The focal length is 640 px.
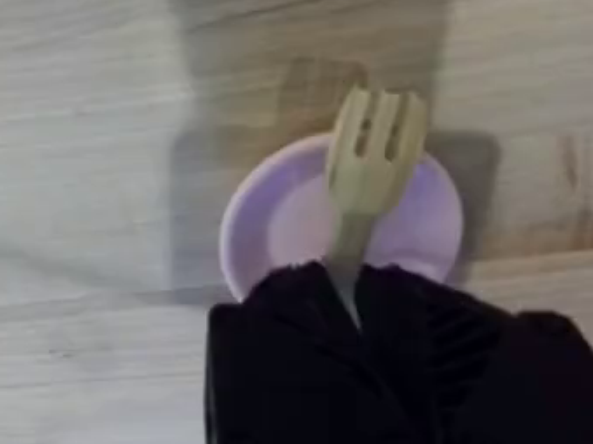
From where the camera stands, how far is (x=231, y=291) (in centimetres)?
23.1

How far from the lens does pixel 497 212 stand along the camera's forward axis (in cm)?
23.2

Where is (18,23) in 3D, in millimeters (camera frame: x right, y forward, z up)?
(-81, 177, 58)

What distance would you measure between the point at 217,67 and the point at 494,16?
82 millimetres

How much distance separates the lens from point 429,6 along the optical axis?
0.19 m

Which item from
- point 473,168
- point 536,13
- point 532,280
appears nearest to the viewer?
point 536,13

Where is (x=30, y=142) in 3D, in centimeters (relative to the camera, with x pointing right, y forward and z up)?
(-8.5, 19.4, 2.6)

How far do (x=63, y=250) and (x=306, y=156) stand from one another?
3.57 inches

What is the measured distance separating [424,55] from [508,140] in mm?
42

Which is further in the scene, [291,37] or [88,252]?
[88,252]

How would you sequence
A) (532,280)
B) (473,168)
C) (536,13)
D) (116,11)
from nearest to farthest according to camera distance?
(116,11)
(536,13)
(473,168)
(532,280)

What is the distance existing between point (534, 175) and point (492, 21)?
5.6 centimetres

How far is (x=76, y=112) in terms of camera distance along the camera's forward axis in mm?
192

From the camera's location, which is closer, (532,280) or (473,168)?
(473,168)

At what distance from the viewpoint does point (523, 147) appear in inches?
8.70

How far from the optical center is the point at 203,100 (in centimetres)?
19.6

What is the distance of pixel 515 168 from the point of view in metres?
0.22

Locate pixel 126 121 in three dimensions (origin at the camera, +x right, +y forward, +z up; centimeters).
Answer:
(-5.3, 19.6, 3.2)

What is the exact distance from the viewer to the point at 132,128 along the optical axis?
197 millimetres

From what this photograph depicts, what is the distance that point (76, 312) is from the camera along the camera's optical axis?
0.744 feet

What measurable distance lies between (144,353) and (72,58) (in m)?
0.12

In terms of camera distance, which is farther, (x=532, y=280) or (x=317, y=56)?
(x=532, y=280)

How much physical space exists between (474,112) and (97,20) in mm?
120
